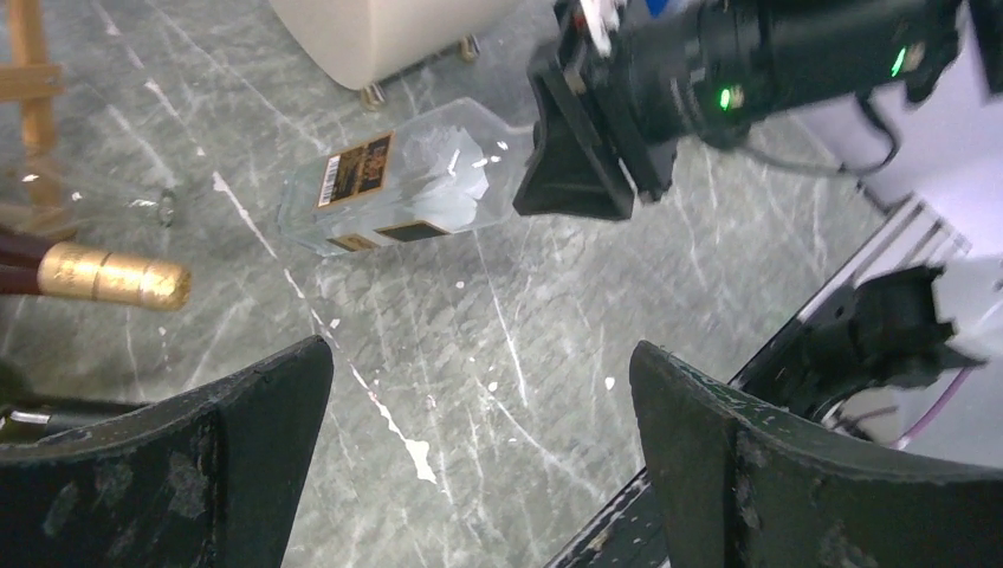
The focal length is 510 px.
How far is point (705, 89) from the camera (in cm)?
21.3
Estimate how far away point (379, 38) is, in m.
0.380
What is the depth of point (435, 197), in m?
0.315
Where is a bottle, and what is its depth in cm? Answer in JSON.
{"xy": [422, 184], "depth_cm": 31.4}
